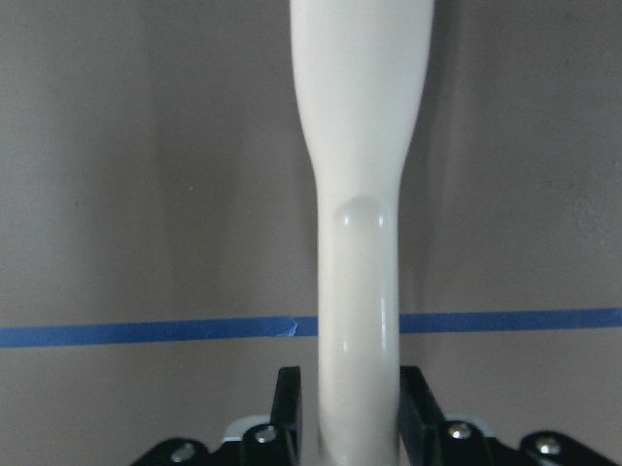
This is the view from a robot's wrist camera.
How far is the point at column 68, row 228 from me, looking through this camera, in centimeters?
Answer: roughly 18.6 centimeters
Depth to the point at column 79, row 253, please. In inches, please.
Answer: roughly 7.5 inches
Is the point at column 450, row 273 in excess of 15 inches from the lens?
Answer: no
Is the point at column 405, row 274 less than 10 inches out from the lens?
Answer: yes
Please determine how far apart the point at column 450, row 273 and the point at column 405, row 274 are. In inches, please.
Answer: roughly 0.8 inches
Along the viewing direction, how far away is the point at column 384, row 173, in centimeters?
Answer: roughly 12.1 centimeters
